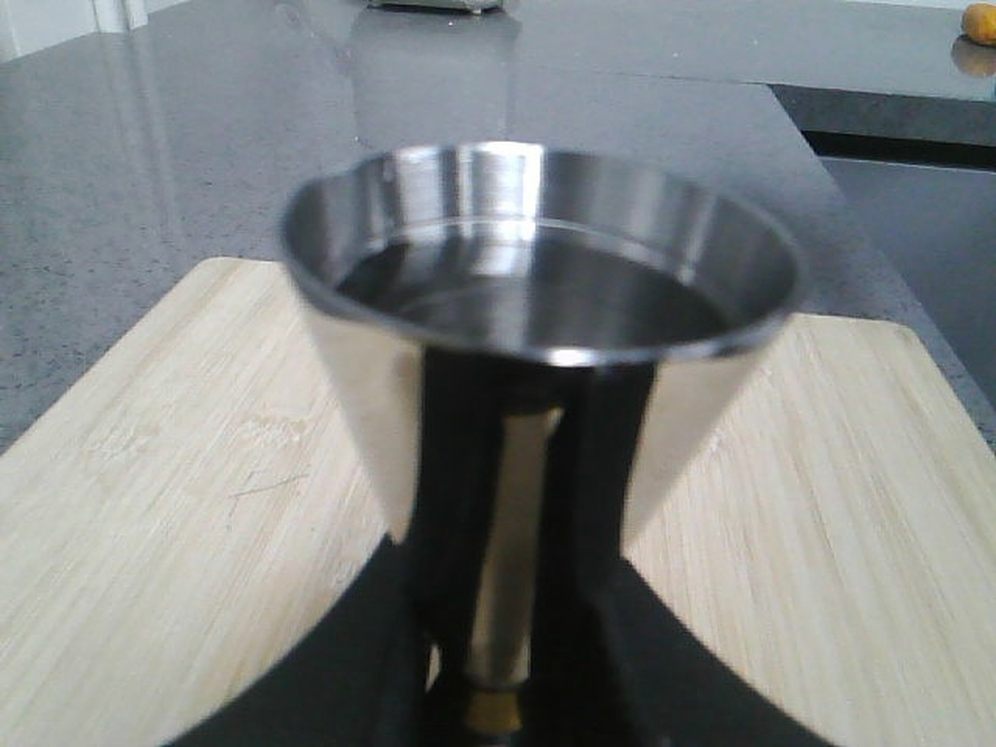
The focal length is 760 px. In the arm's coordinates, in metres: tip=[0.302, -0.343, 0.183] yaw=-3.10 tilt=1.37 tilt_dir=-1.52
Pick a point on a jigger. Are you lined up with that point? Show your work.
Jigger: pixel (537, 312)
Where the gripper would land if lowered vertically: (496, 560)
Gap right in the image ≈ 0.004 m
Gap up in the image ≈ -0.003 m
Image right, in the arm's axes = (cos(yaw), sin(yaw)) = (cos(-3.10), sin(-3.10)) = (-0.999, -0.042)
Image up, in the arm's axes = (-sin(yaw), cos(yaw)) = (0.042, -0.999)
Move = gap right · image right + gap up · image up = 0.004 · (-0.999, -0.042) + (-0.003) · (0.042, -0.999) = (-0.004, 0.003) m
Goal = tip + move = (0.302, -0.343) + (-0.004, 0.003) = (0.298, -0.340) m
Length of the move = √((-0.004)² + 0.003²) = 0.005 m
Lined up (within 0.02 m)? 0.005 < 0.02, so yes
